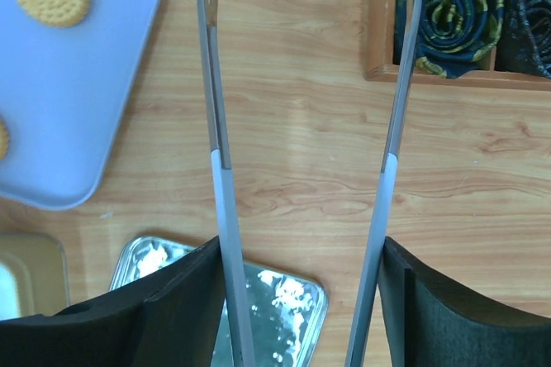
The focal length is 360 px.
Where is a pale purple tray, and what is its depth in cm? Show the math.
Location: (51, 73)
Opposite edges: (64, 28), (64, 209)
Size in the image = 209 − 28 = 181 px
Physical size ≈ 14.0 cm
Distance = focal length × physical size ÷ size in the image = 360 × 14.0 ÷ 181 = 27.8 cm
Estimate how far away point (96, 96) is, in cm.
27.9
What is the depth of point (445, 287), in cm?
9.0
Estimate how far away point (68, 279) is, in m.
0.304
